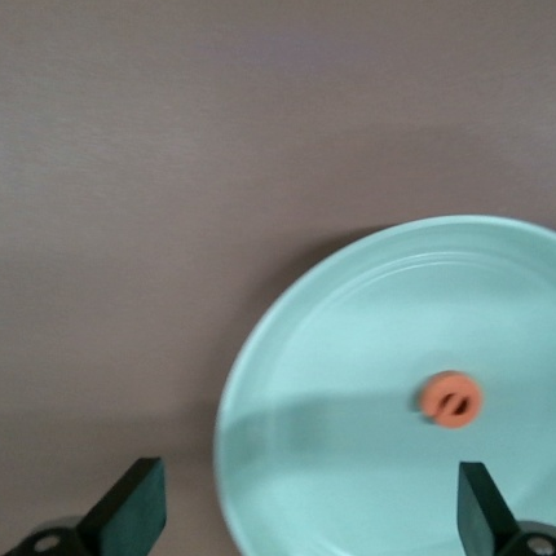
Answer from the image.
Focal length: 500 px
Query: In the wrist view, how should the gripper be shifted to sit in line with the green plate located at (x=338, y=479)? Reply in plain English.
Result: Needs 1 centimetre to the right and 3 centimetres down to point at the green plate.
